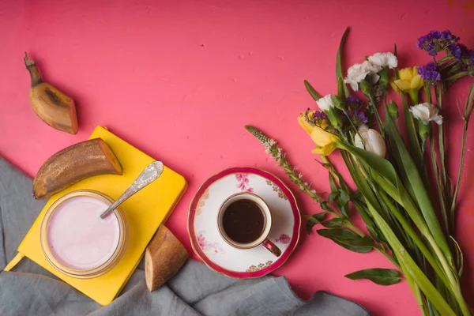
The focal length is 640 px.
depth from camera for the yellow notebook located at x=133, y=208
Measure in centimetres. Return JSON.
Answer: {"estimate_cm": 79.9}
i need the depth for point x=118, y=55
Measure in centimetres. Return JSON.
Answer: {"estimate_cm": 84.0}
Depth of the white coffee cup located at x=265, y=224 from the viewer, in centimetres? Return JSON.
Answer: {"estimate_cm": 72.9}
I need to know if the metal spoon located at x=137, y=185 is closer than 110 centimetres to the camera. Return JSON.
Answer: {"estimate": true}
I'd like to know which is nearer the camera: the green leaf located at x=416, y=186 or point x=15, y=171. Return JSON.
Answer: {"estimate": "green leaf located at x=416, y=186"}
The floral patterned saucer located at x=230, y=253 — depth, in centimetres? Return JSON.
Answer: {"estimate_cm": 76.7}
